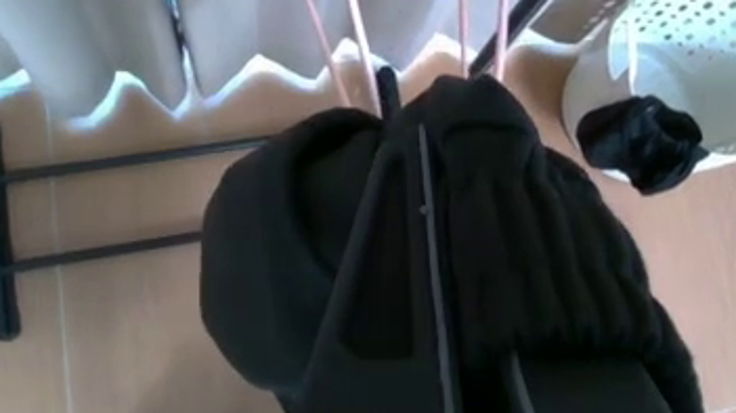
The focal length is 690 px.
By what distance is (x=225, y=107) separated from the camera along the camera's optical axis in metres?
1.40

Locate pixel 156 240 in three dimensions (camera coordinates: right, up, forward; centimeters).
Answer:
(-39.6, -6.1, 130.7)

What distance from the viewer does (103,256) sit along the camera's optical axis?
1.29 meters

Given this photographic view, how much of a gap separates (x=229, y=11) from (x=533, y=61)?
0.73 m

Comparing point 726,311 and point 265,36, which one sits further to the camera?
point 726,311

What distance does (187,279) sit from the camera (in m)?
1.30

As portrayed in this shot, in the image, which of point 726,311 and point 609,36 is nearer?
point 609,36

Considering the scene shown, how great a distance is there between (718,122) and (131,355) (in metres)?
1.26

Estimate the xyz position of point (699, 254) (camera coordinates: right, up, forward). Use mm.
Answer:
(721, -105, 1485)

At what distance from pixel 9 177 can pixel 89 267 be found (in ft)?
0.73

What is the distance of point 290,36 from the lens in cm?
123.4

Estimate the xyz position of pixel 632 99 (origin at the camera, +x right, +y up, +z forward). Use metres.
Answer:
(0.438, 0.179, 1.129)

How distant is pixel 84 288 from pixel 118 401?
21.2 centimetres

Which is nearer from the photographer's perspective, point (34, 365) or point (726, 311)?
point (34, 365)

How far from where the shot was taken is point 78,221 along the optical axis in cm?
130.5

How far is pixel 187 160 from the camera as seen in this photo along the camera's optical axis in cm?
136.0

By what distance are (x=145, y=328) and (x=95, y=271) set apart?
0.459 ft

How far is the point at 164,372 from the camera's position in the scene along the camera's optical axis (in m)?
1.26

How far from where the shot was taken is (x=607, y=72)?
1.22m

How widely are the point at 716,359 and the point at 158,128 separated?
124.4cm

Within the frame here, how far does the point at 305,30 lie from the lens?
3.927 ft
